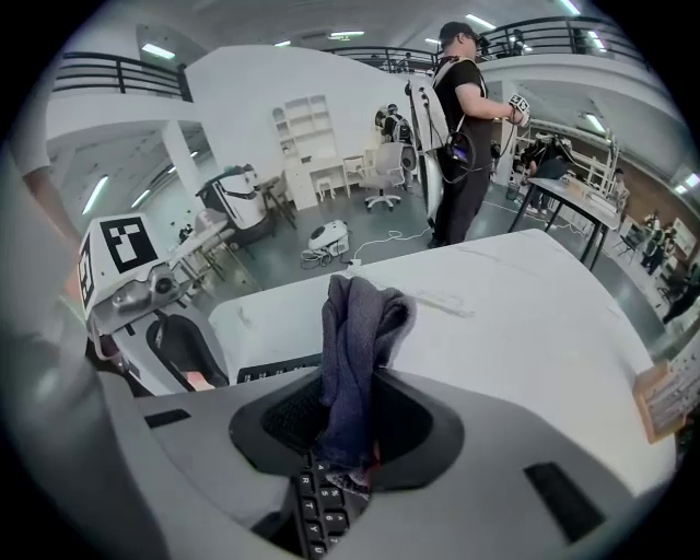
Calculate the distance from the dark cloth at column 354, row 329 to the spot at column 277, row 291. I need it in mm. Format: JSON
Answer: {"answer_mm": 180}
The spot at column 243, row 181 to the spot at column 493, row 199, how far, in mm? Format: JSON
Answer: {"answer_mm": 3817}
What's the depth to the spot at column 359, row 135, in mm? Format: JSON
Answer: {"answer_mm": 2304}
Which one is farther, camera-wise: the spot at column 436, row 284 or the dark cloth at column 354, row 329? Format: JSON
Answer: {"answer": "spot at column 436, row 284"}
Depth of the spot at column 299, row 399 from the viewer, in mm? Format: JSON
Answer: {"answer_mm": 70}
Estimate how far from the lens the spot at column 321, row 338 is. I need it in mm. Format: JSON
Answer: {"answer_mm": 169}
